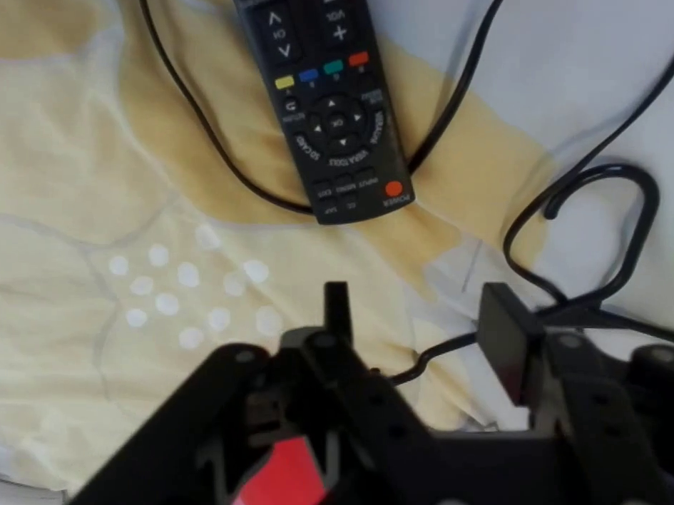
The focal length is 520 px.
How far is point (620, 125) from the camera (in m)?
0.245
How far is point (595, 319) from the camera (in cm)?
31.5
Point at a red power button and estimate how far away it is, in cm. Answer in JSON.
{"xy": [395, 187], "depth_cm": 24.7}
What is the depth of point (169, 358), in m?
0.322
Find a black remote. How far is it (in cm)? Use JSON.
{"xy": [309, 34], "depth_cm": 20.7}
